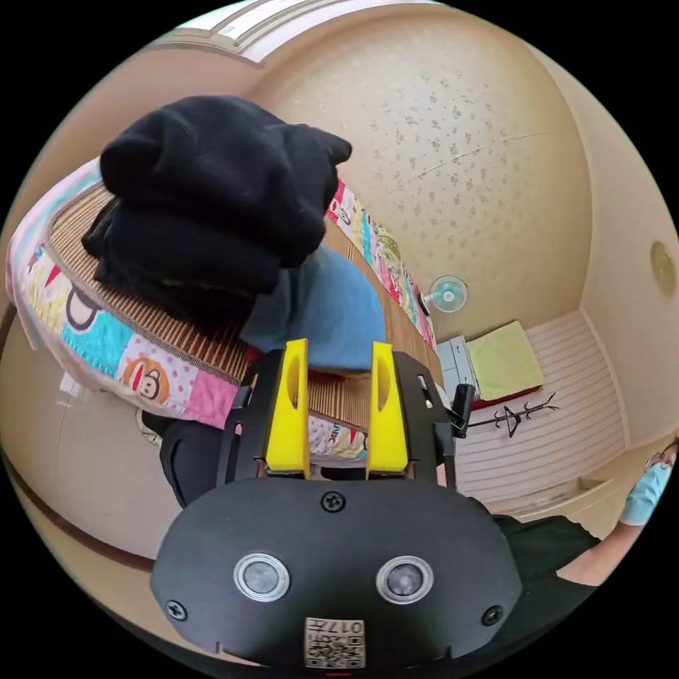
Pixel <485, 460> nearer to the lens than pixel <399, 228>? (Y/N) N.
What is the distance between the camera and pixel <486, 355>? Answer in feet. Roughly is fine. Around 8 ft.
Estimate the true distance between pixel <468, 314> and pixel <493, 368>. Answer in feet. Roughly is fine. Around 3 ft.
Tell me the distance between the camera and pixel <465, 459>. Answer in feet. Roughly is fine. Around 8 ft.
